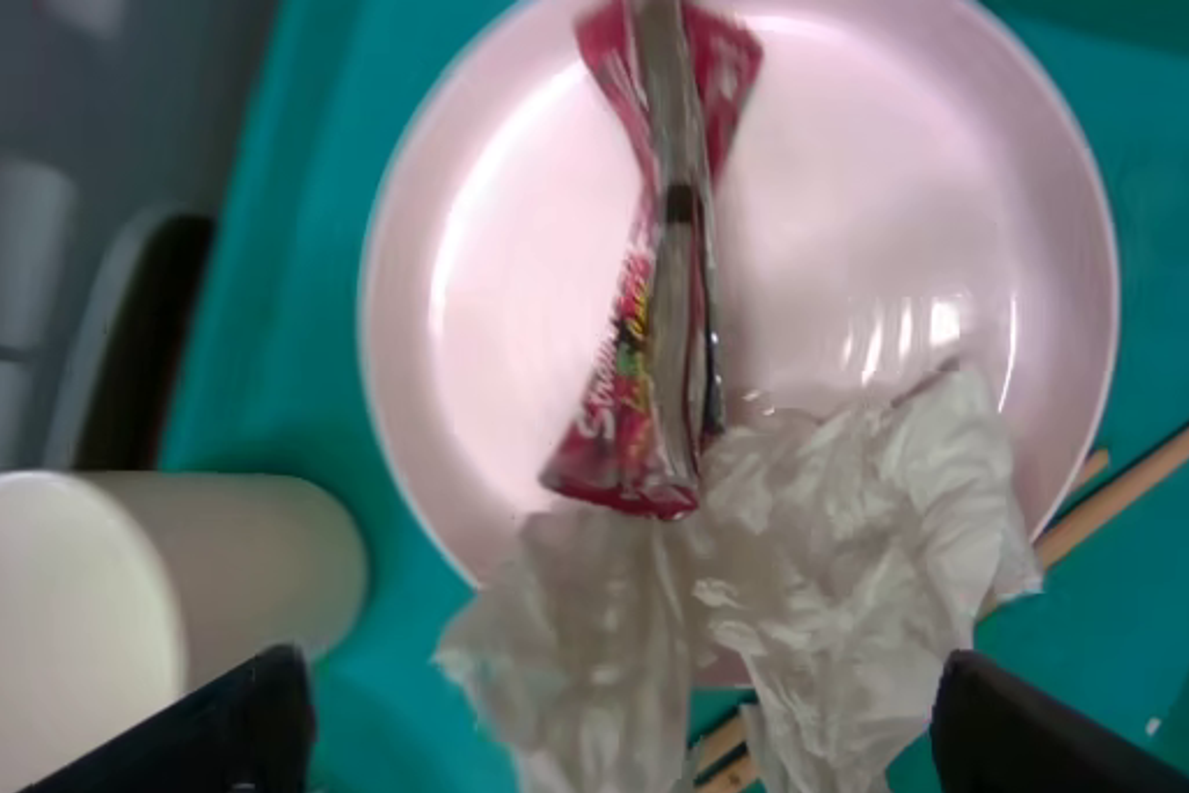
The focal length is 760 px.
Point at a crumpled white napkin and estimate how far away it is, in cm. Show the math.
Pixel: (814, 578)
Endpoints: (477, 714), (1034, 571)
Size in the image = sqrt((1034 - 477)^2 + (714 - 571)^2) = 575 px
True size: about 12.7 cm
Depth = focal length * true size / size in the image = 760 * 12.7 / 575 = 16.8 cm
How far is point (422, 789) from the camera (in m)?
0.234
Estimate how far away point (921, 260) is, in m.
0.192
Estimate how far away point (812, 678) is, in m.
0.169
